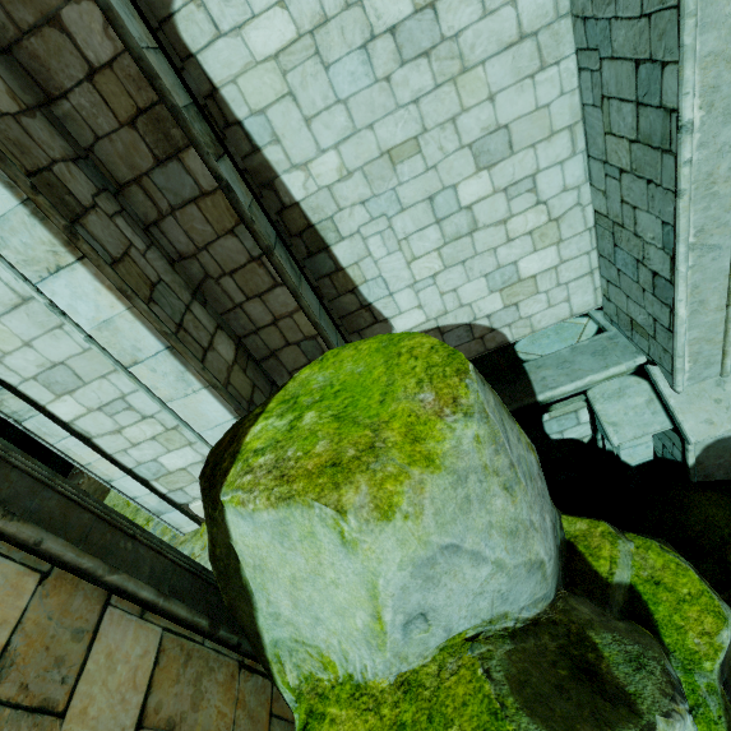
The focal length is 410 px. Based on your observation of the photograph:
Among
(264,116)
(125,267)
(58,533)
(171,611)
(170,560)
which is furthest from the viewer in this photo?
(264,116)

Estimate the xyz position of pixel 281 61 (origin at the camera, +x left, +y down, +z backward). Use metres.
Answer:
(0.83, -2.99, -3.90)

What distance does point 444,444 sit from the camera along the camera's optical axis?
2.37 m

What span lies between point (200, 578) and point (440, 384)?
2119 millimetres

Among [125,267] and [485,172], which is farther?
[485,172]

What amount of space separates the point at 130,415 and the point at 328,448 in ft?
11.5

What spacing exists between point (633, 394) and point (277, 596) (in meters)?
5.19

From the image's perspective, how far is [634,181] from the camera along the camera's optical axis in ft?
13.1

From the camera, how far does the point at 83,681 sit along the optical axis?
1.97 m

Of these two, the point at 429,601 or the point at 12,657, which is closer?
the point at 12,657

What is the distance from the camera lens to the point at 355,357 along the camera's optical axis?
325 centimetres

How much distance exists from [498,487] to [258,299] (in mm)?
3365

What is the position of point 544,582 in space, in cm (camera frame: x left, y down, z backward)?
(-117, 142, -277)

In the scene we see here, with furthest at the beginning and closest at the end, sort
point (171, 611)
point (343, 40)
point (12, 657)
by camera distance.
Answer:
point (343, 40) > point (171, 611) > point (12, 657)

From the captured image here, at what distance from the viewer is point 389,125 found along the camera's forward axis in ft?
14.2

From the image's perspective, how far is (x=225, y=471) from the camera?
2.65m

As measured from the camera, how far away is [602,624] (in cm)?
303

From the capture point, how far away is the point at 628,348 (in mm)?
5559

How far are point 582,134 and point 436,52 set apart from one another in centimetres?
190

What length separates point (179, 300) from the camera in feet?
13.5

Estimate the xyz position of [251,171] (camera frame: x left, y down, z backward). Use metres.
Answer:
(1.28, -2.18, -4.48)

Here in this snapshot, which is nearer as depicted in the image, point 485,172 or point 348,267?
point 485,172

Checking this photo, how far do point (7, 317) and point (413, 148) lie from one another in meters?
4.51
